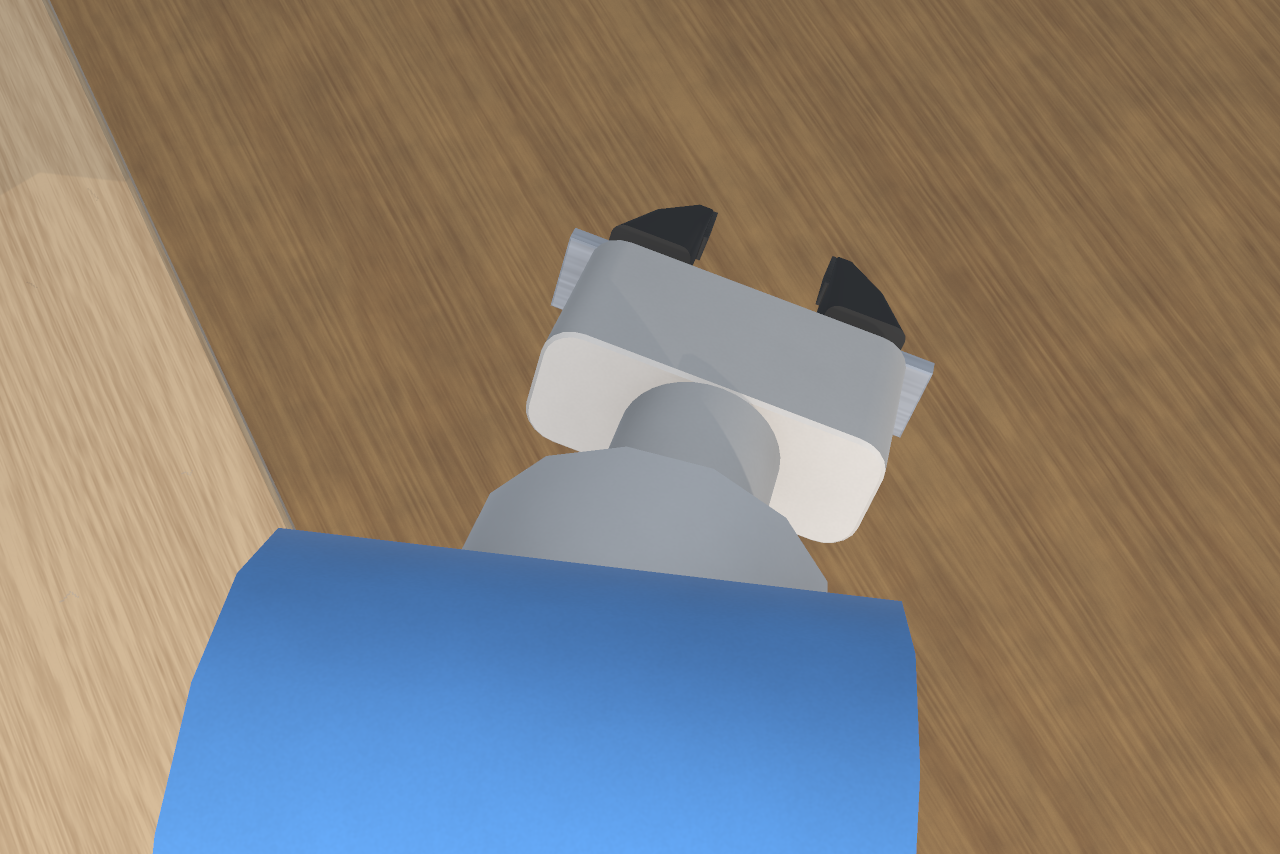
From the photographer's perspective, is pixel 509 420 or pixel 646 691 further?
pixel 509 420

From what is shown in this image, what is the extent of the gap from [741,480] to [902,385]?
0.083 meters

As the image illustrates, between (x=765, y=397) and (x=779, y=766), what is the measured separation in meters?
0.146

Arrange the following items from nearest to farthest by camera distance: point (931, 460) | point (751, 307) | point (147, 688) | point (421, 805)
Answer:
1. point (421, 805)
2. point (751, 307)
3. point (147, 688)
4. point (931, 460)

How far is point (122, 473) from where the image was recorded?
1.831 ft

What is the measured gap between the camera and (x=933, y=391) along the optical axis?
1.449 metres

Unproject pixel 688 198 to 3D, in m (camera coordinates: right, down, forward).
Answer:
(0.048, -0.228, 1.532)

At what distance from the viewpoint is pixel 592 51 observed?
160.4cm

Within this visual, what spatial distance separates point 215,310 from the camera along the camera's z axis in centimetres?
147.7

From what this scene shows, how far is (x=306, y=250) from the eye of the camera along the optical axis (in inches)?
59.23

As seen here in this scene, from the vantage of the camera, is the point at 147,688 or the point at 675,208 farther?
the point at 147,688

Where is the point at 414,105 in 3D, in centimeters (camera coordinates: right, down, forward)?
(-23.2, -33.0, 157.4)

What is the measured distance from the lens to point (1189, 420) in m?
1.439

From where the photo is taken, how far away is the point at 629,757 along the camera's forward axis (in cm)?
24.0

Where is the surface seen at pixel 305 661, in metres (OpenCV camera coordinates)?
(-0.054, 0.038, 0.249)

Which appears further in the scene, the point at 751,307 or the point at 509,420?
the point at 509,420

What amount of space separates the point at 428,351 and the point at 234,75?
1.266 feet

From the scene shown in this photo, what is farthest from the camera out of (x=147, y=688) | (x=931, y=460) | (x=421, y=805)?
(x=931, y=460)

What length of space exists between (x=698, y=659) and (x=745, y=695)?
10mm

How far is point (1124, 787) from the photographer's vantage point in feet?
4.267

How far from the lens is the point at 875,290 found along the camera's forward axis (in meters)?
0.430

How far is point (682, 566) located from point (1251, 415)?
4.213 ft
